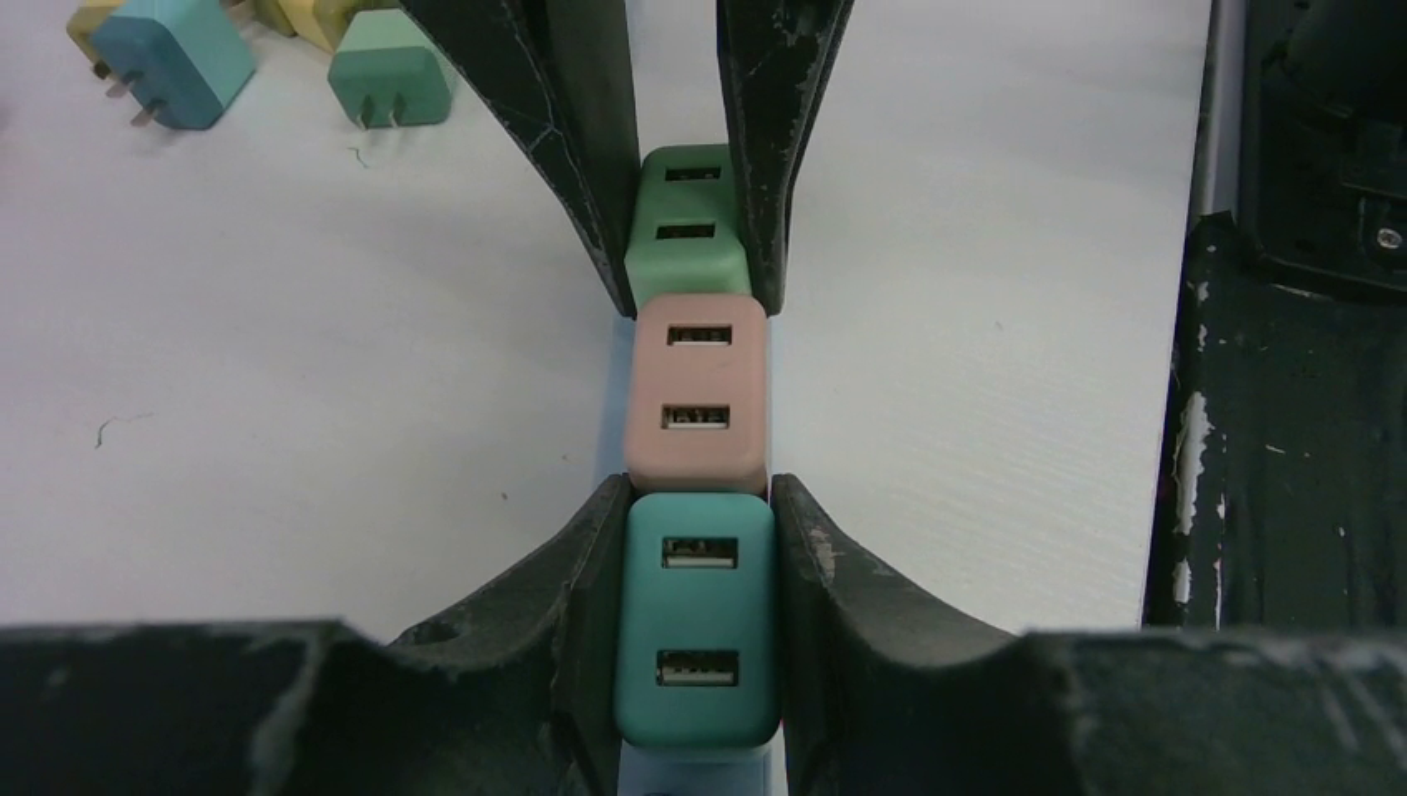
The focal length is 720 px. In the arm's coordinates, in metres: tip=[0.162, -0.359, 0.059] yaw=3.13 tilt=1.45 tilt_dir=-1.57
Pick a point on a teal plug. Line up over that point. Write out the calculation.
Teal plug: at (696, 655)
Going straight down, the gripper lands at: (705, 490)
Offset right in the image ≈ 0.000 m
Offset up in the image ≈ -0.038 m
Image right, in the arm's axes = (cos(yaw), sin(yaw)) = (cos(3.13), sin(3.13)) = (-1.000, 0.012)
Image up, in the arm's axes = (-sin(yaw), cos(yaw)) = (-0.012, -1.000)
Move = offset right × image right + offset up × image up = 0.000 × (-1.000, 0.012) + (-0.038) × (-0.012, -1.000) = (0.000, 0.038) m
Goal = tip + move = (0.162, -0.359) + (0.000, 0.038) = (0.162, -0.321) m
Distance to move = √(0.000² + 0.038²) = 0.038 m
Lined up before moving (within 0.02 m)? 0.038 ≥ 0.02, so no
